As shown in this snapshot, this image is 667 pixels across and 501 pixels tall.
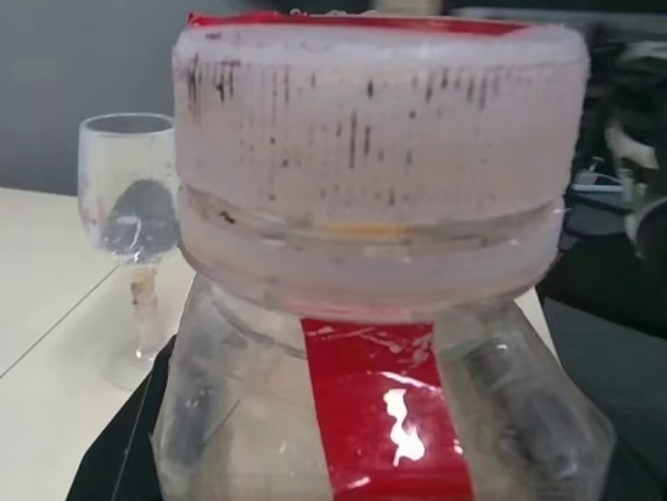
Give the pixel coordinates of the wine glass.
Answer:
(134, 237)

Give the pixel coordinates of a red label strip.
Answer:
[388,485]

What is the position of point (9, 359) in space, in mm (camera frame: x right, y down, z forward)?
(-236, 79, 393)

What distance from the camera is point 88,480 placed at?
62mm

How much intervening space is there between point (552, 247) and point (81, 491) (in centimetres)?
5.9

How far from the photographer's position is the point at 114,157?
0.292 m

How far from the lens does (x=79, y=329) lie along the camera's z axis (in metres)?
0.433

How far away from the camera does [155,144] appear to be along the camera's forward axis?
298mm

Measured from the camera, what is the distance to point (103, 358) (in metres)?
0.402

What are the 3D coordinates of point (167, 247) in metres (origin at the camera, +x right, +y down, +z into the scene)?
(-0.098, -0.002, 0.333)

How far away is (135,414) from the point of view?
6.8 centimetres

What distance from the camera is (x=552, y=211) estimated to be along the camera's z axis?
0.061 metres

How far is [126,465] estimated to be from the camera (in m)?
0.061
